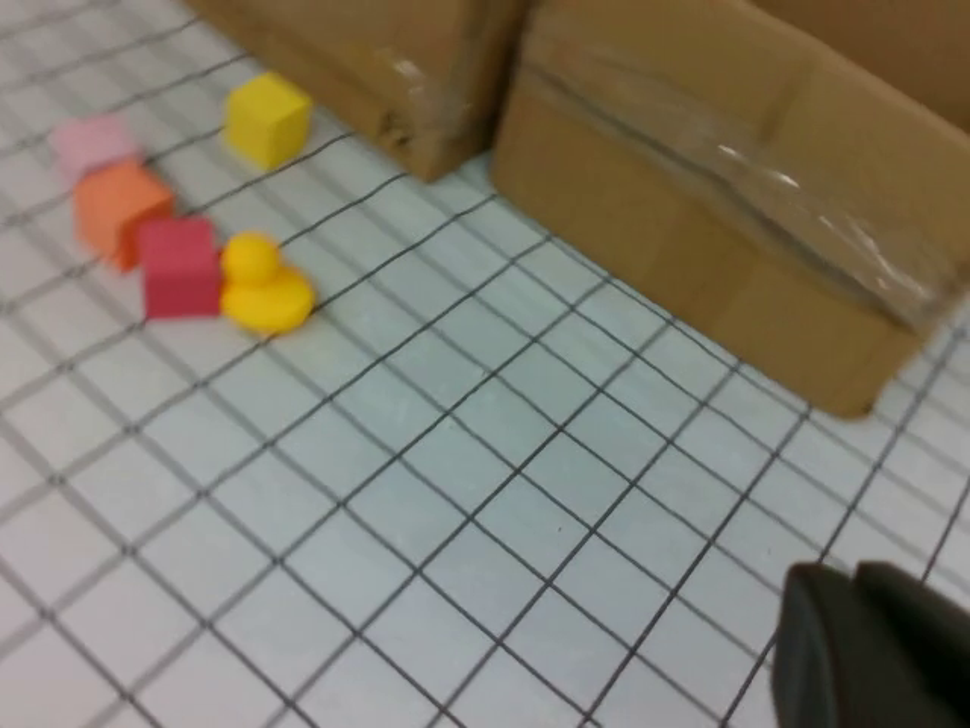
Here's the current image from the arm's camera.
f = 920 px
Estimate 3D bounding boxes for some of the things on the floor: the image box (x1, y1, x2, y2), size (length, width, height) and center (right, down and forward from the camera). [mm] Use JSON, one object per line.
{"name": "pink cube", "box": [138, 217, 223, 318], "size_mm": [38, 36, 33], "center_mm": [-154, -45, 466]}
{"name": "orange block", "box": [73, 161, 174, 271], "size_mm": [39, 38, 35], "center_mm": [-185, -73, 477]}
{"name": "yellow rubber duck", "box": [220, 232, 315, 335], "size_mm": [46, 32, 37], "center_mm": [-112, -37, 469]}

